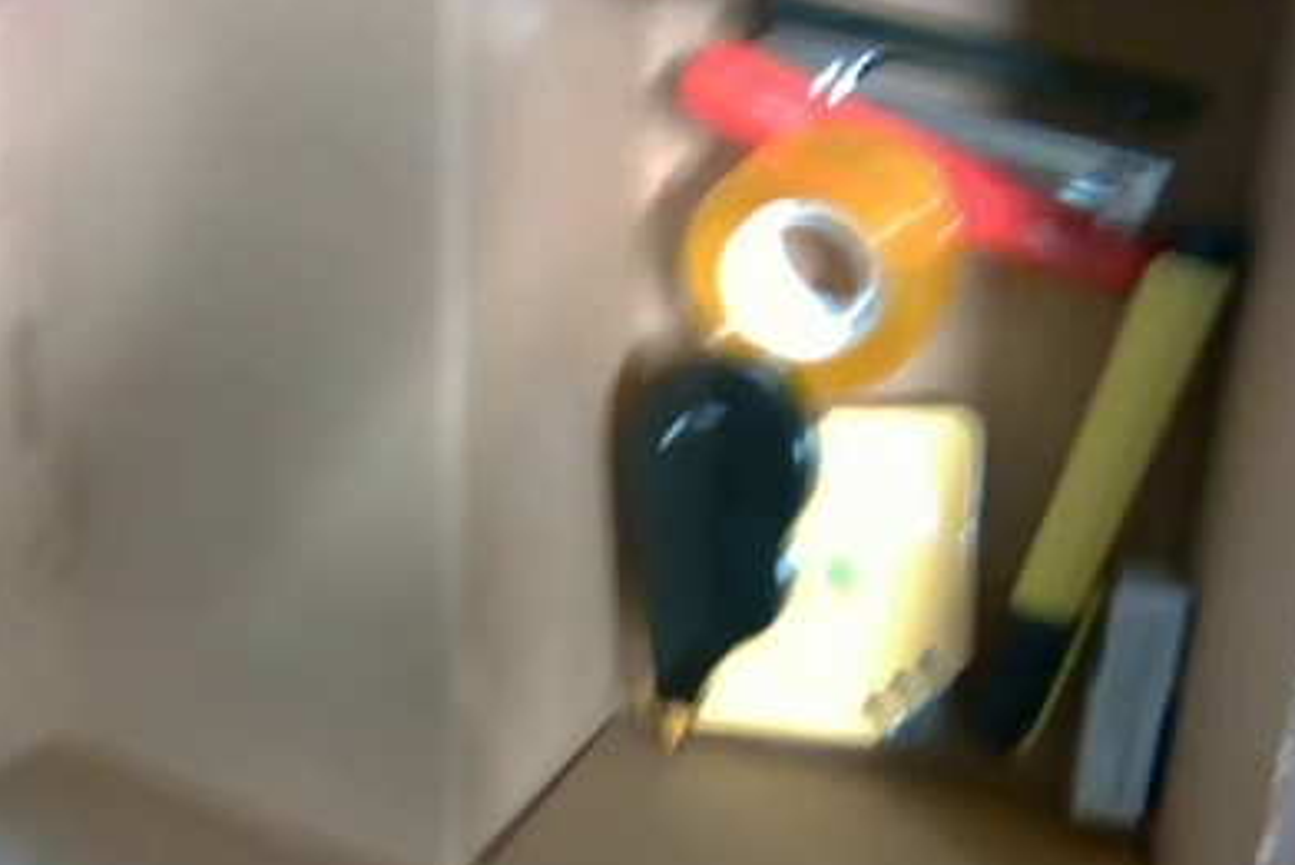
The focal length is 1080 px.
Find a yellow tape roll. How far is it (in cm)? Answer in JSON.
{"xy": [819, 246], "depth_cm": 23.6}
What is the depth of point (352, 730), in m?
0.224
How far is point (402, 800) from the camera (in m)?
0.220
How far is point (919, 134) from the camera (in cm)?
21.9
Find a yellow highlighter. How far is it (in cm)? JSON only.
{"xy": [1187, 283], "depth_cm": 21.0}
